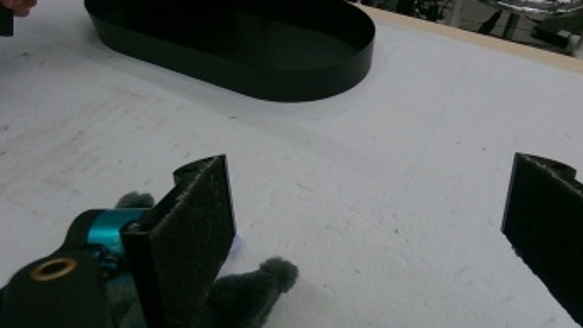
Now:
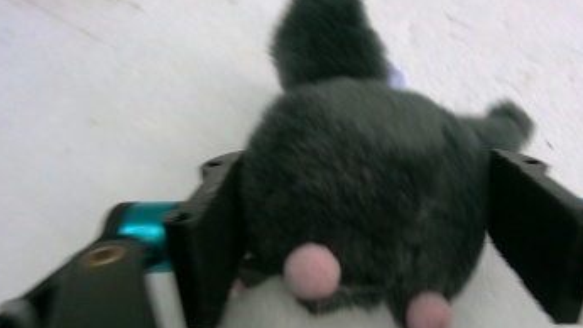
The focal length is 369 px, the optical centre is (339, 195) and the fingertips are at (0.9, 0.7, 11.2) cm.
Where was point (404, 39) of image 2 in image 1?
[265, 202]
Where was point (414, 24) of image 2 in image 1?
[274, 191]
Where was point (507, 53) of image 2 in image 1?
[336, 207]
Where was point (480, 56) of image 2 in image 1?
[317, 210]
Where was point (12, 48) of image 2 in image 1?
out of view
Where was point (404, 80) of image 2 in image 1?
[260, 232]
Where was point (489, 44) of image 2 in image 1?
[324, 201]
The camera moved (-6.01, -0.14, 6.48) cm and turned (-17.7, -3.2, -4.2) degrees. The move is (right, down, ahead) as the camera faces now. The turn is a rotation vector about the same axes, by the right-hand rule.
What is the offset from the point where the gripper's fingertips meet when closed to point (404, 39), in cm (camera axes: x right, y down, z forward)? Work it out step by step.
In image 1: (265, 202)
Lens distortion: small
Without the rotation = (265, 202) rotated by (17.7, 3.2, 4.2) degrees = (287, 80)
Disparity in x = 287 - 404 = -117 px
Pixels from centre = 287 - 339 = -52 px
Depth = (focal length * move right - pixels from centre * move ahead) / disparity = (369 * (-6.01) - (-52) * 6.48) / (-117) = (-2217.69 - (-336.96)) / (-117) = -1880.73 / (-117) = 16.1 cm
Right of the camera = (x - centre x) * depth / focal length = (404 - 339) * 16.1 / 369 = 2.8 cm
Down from the camera = (y - centre y) * depth / focal length = (39 - 195) * 16.1 / 369 = -6.8 cm
Offset = (right, down, depth) - fingertips = (2.8, -6.8, 16.1) - (0.9, 0.7, 11.2) = (1.9, -7.5, 4.9) cm
Between the fingers? no
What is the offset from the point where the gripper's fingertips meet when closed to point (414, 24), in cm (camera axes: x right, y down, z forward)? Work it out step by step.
In image 1: (274, 191)
Lens distortion: small
Without the rotation = (274, 191) rotated by (17.7, 3.2, 4.2) degrees = (297, 69)
Disparity in x = 297 - 414 = -117 px
Pixels from centre = 297 - 339 = -42 px
Depth = (focal length * move right - pixels from centre * move ahead) / disparity = (369 * (-6.01) - (-42) * 6.48) / (-117) = (-2217.69 - (-272.16)) / (-117) = -1945.53 / (-117) = 16.6 cm
Right of the camera = (x - centre x) * depth / focal length = (414 - 339) * 16.6 / 369 = 3.4 cm
Down from the camera = (y - centre y) * depth / focal length = (24 - 195) * 16.6 / 369 = -7.7 cm
Offset = (right, down, depth) - fingertips = (3.4, -7.7, 16.6) - (0.9, 0.7, 11.2) = (2.5, -8.4, 5.4) cm
Between the fingers? no
